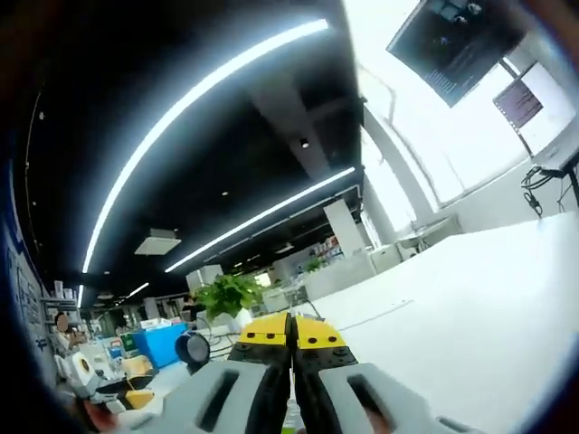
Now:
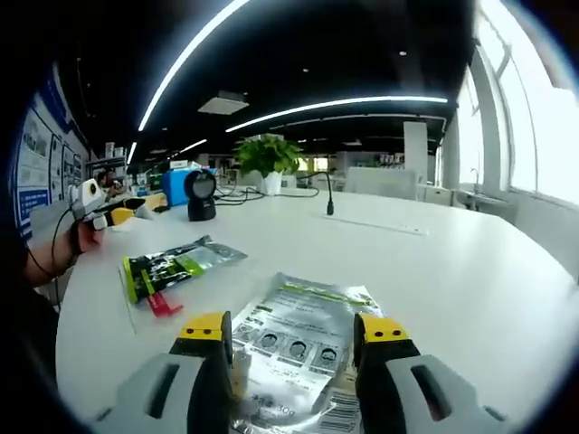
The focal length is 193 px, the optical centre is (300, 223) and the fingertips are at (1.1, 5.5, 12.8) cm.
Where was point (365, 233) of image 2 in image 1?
[372, 328]
